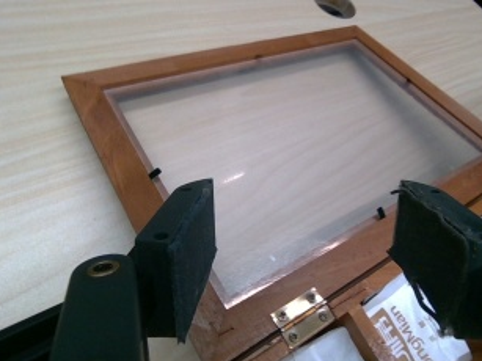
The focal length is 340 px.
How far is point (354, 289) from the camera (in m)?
0.153
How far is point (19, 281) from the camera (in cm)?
16.1
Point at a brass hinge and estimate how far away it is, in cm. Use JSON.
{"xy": [302, 317], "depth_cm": 14.1}
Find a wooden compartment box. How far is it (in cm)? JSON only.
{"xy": [299, 116], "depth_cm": 26.7}
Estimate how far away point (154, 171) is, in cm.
17.5
